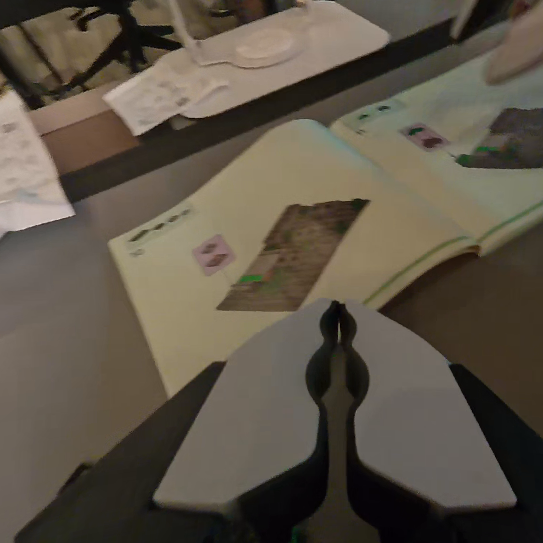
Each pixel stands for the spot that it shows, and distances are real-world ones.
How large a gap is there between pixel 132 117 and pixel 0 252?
0.566 ft

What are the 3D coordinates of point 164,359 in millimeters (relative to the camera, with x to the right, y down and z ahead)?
(-59, 52, 226)

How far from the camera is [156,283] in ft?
0.881

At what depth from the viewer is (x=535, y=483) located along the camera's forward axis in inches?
2.14

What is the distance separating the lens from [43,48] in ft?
9.979

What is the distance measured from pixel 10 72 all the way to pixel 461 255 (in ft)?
6.325

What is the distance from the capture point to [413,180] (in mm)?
264

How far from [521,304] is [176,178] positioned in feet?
0.909

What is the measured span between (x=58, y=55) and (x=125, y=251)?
123.43 inches

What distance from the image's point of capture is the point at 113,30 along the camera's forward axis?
2.964 meters

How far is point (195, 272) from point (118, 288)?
0.175 ft

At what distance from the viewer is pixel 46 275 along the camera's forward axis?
0.304 m

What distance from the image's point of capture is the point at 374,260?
0.702ft

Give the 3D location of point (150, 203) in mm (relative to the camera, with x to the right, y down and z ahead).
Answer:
(-89, -49, 331)

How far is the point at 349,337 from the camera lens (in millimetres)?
109

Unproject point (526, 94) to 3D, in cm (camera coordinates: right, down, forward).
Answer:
(20.5, -14.0, 29.5)

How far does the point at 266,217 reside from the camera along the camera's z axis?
0.274 meters
